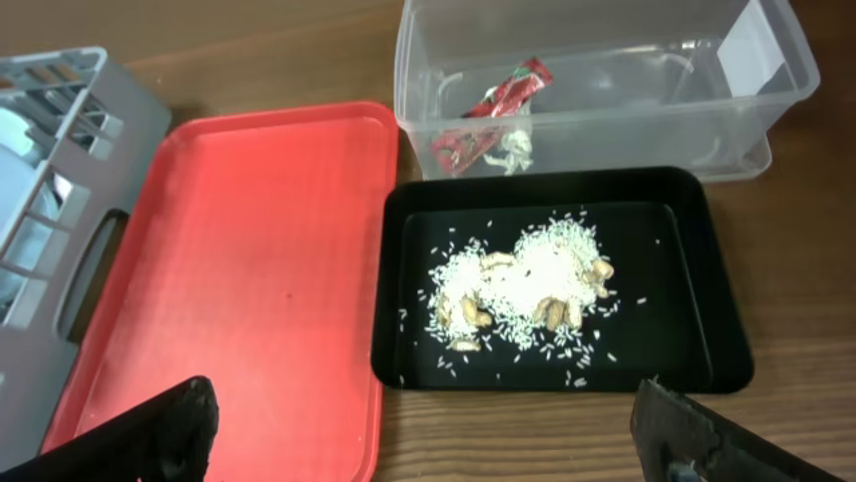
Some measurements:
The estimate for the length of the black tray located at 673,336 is 0.272 metres.
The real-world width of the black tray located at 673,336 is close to 0.183 metres.
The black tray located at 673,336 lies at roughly 0.342 metres from the camera.
